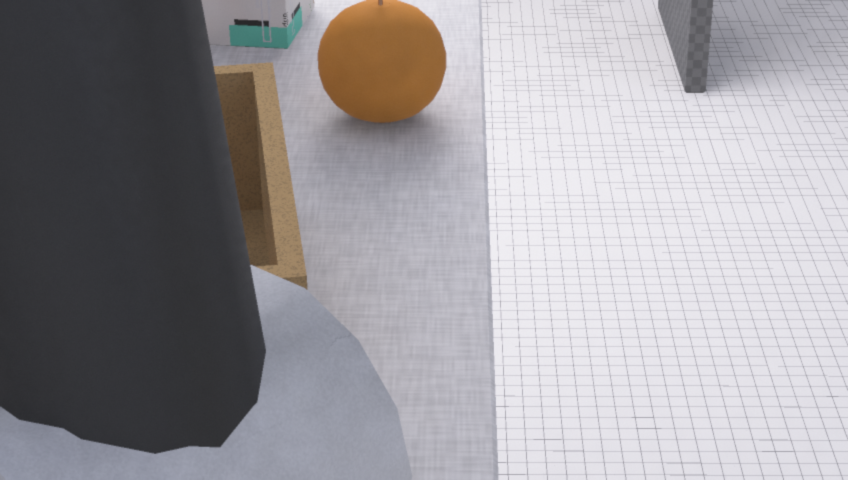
Report the depth value at the spot at pixel (362, 368). I need it in centimetres. Use a full sentence. The distance from the camera to the spot at pixel (362, 368) comes out to 34.9 centimetres.
Find the distance between the spot at pixel (224, 98) and the camera. I need it in centimetres. Use a full sentence. The depth of the spot at pixel (224, 98) is 71.2 centimetres.
Between the spot at pixel (553, 57) and the spot at pixel (413, 45), which is further from where the shot was taken? Use a full sentence. Of the two, the spot at pixel (413, 45) and the spot at pixel (553, 57), the farther is the spot at pixel (553, 57).
I'd like to know the distance between the spot at pixel (86, 52) and the spot at pixel (553, 57). I need it in centimetres. Use a full sentence. The Euclidean distance from the spot at pixel (86, 52) to the spot at pixel (553, 57) measures 226.2 centimetres.
